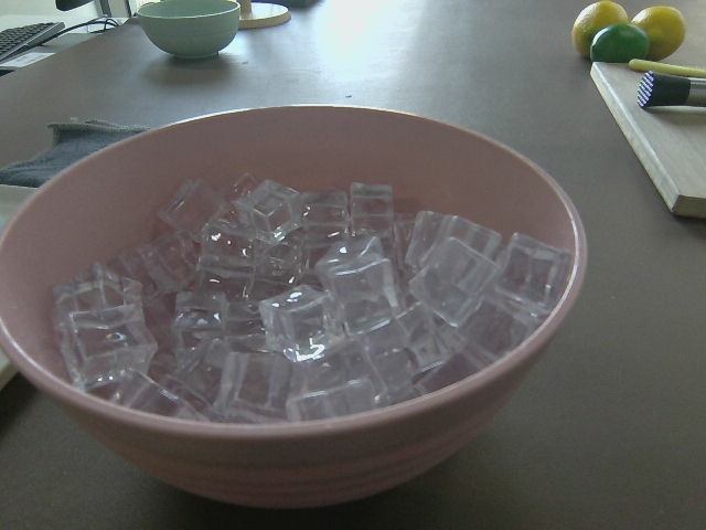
(1) Taking the pink bowl near (94, 212) as reference, does the ice near (288, 325) lie to the right or left of it in the picture?
Solution: right
(2) To reach the pink bowl near (94, 212), which vertical direction in the picture must the ice near (288, 325) travel?
Solution: up
(3) Is the ice near (288, 325) narrow enough to fit between the fingers when they open to 40 mm? (Y/N)
Solution: Y
